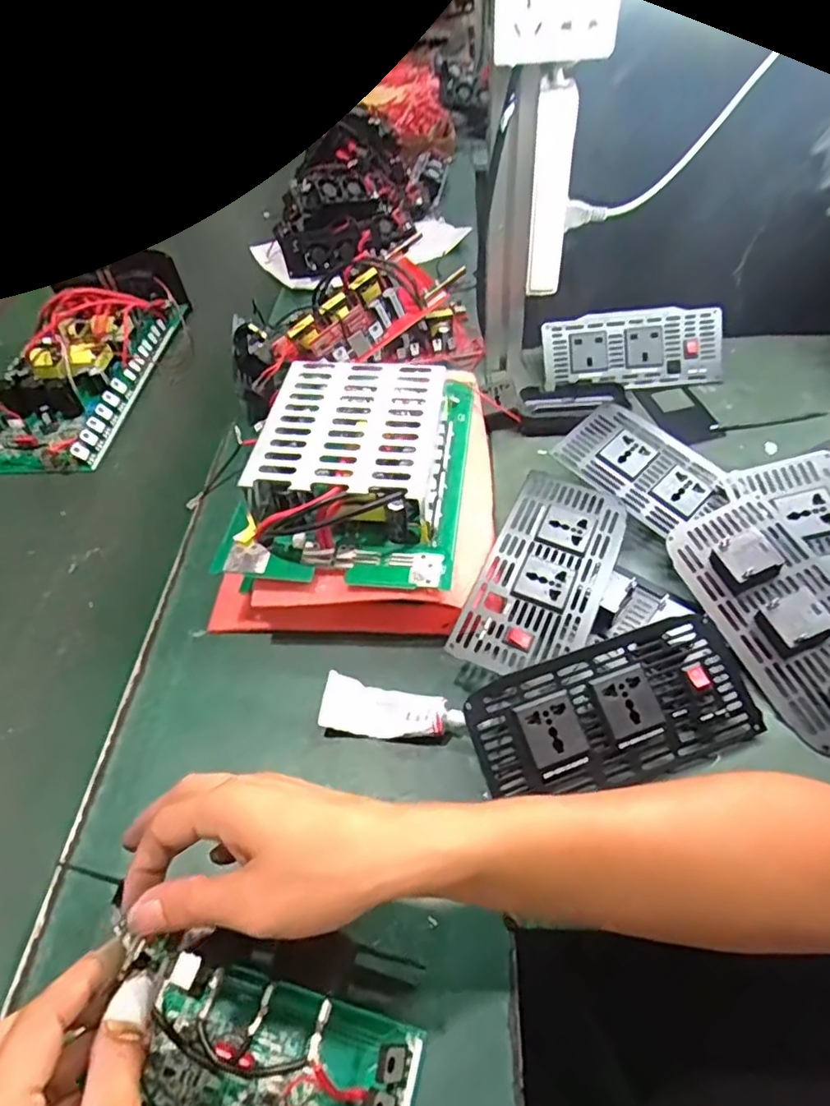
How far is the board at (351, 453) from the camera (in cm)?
50.7
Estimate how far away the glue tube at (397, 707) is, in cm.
43.9
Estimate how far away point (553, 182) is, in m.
0.548
